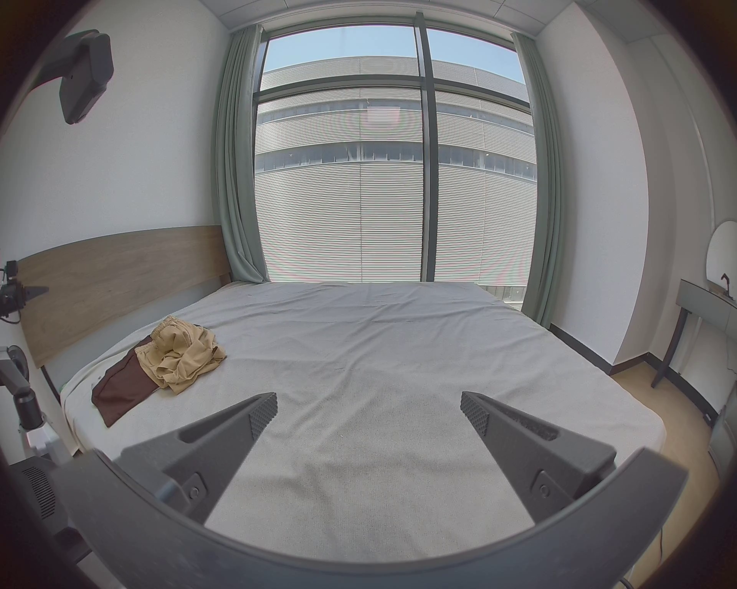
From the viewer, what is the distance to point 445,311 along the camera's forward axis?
2.971ft

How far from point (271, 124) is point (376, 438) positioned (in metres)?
2.040

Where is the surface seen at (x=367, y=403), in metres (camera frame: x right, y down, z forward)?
(-0.001, 0.242, 0.411)

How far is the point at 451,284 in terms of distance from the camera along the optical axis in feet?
4.578

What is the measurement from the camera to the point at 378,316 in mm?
860

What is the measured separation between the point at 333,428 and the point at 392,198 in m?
1.493

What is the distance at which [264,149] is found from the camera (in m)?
1.269

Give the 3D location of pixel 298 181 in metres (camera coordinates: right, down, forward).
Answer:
(-0.532, -0.867, 1.360)

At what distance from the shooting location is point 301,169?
1.334 m

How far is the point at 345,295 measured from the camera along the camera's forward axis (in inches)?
45.24

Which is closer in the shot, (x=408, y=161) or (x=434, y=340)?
(x=434, y=340)

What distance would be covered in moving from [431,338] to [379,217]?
109.2 cm

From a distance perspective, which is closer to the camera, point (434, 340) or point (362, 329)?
point (434, 340)

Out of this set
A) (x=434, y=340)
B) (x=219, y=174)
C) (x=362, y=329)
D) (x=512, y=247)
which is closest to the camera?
(x=434, y=340)

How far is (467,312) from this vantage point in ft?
2.938

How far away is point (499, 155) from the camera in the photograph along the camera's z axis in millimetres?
1182

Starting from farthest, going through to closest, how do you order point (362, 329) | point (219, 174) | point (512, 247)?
point (512, 247), point (219, 174), point (362, 329)

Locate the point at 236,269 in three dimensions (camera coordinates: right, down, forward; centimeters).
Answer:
(-102.8, -19.9, 137.4)

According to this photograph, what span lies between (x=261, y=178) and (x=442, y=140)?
1.421 meters

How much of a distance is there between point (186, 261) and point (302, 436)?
1346 millimetres

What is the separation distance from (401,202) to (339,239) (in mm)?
561

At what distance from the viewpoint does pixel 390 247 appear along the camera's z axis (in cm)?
153.6
